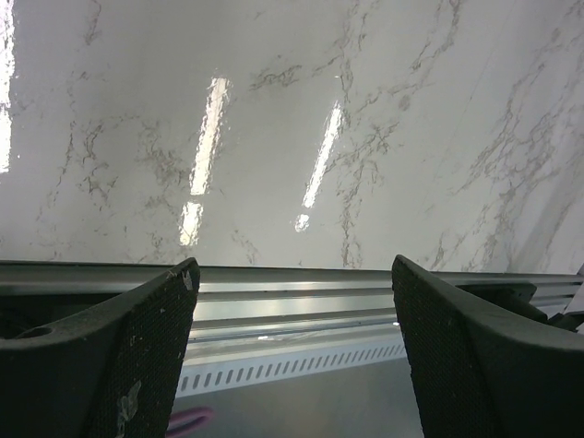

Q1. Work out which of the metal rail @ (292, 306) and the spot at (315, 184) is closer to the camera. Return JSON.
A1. {"result": "spot at (315, 184)"}

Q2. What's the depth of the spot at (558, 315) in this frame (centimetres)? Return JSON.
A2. {"result_cm": 48.1}

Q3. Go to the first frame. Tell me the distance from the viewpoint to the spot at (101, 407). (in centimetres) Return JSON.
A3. {"result_cm": 7.8}

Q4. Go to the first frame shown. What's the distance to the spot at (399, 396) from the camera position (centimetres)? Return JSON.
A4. {"result_cm": 54.7}

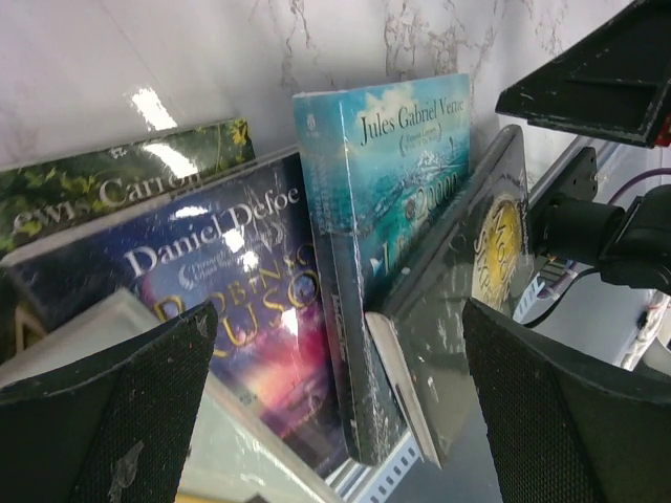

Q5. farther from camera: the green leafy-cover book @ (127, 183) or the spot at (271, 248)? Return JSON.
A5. {"result": "spot at (271, 248)"}

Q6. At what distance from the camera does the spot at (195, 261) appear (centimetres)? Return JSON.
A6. {"result_cm": 18.1}

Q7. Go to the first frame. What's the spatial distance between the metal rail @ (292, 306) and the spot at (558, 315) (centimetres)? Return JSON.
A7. {"result_cm": 38.6}

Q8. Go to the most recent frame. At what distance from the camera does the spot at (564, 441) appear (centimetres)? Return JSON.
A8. {"result_cm": 7.8}

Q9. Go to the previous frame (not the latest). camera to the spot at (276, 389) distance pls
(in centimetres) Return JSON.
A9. {"result_cm": 39.9}

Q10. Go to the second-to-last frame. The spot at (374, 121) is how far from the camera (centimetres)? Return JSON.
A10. {"result_cm": 30.2}

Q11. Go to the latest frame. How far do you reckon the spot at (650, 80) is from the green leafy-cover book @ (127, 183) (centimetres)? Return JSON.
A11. {"result_cm": 24.5}

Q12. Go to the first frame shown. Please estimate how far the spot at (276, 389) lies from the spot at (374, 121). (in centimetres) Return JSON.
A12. {"result_cm": 30.1}

